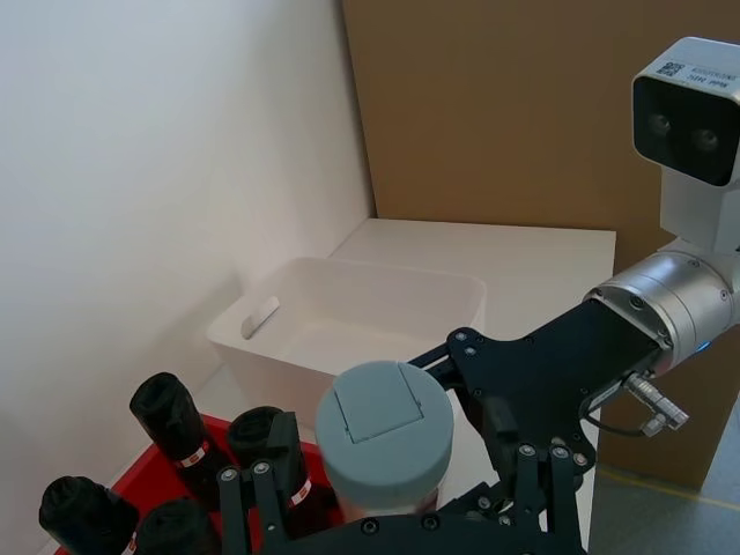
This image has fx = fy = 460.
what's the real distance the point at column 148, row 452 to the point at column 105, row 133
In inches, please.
13.1 in

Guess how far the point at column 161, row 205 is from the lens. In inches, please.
21.5 in

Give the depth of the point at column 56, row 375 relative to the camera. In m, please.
0.456 m

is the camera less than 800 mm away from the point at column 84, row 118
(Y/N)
Y

